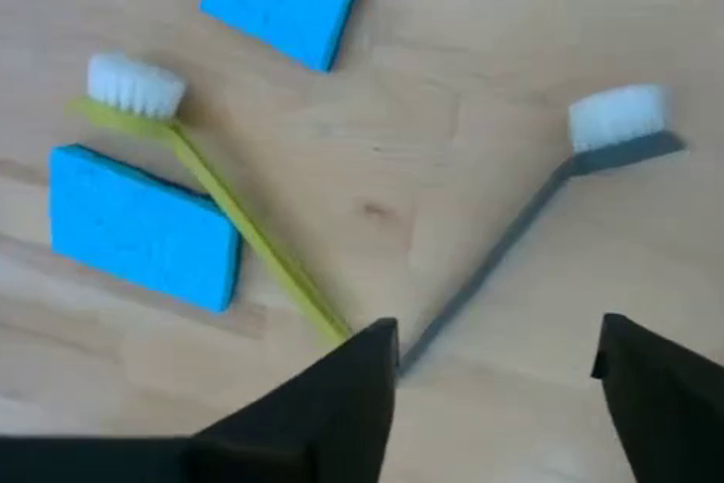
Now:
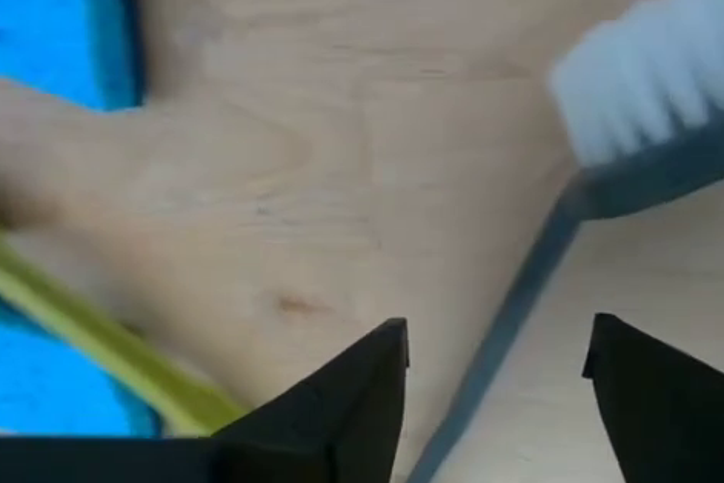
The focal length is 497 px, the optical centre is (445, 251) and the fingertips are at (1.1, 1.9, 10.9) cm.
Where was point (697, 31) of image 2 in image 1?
[633, 106]
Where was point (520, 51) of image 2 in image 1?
[554, 93]
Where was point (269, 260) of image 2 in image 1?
[369, 178]
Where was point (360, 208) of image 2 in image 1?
[436, 157]
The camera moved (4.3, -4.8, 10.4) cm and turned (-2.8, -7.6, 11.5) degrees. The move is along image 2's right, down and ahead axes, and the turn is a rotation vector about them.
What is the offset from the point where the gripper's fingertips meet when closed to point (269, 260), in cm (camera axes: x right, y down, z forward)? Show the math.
Match in image 1: (369, 178)
Lens distortion: small
Corrected for the turn = (369, 178) rotated by (2.8, 7.6, -11.5) degrees = (419, 164)
Disparity in x = 419 − 269 = 150 px
Pixels from centre = 419 − 445 = -26 px
Depth = (focal length × move right − pixels from centre × move ahead) / disparity = (497 × 4.3 − (-26) × 10.4) / 150 = (2137.1 − (-270.4)) / 150 = 2407.5 / 150 = 16.1 cm
Right of the camera = (x − centre x) × depth / focal length = (269 − 445) × 16.1 / 497 = -5.7 cm
Down from the camera = (y − centre y) × depth / focal length = (260 − 251) × 16.1 / 497 = 0.3 cm
Offset = (right, down, depth) − fingertips = (-5.7, 0.3, 16.1) − (1.1, 1.9, 10.9) = (-6.8, -1.6, 5.2) cm
Between the fingers? no
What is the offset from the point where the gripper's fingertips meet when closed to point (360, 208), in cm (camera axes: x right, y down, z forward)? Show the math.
Match in image 1: (436, 157)
Lens distortion: small
Corrected for the turn = (436, 157) rotated by (2.8, 7.6, -11.5) degrees = (481, 128)
Disparity in x = 481 − 360 = 121 px
Pixels from centre = 481 − 445 = 36 px
Depth = (focal length × move right − pixels from centre × move ahead) / disparity = (497 × 4.3 − 36 × 10.4) / 121 = (2137.1 − 374.4) / 121 = 1762.7 / 121 = 14.6 cm
Right of the camera = (x − centre x) × depth / focal length = (360 − 445) × 14.6 / 497 = -2.5 cm
Down from the camera = (y − centre y) × depth / focal length = (208 − 251) × 14.6 / 497 = -1.3 cm
Offset = (right, down, depth) − fingertips = (-2.5, -1.3, 14.6) − (1.1, 1.9, 10.9) = (-3.6, -3.2, 3.7) cm
Between the fingers? no
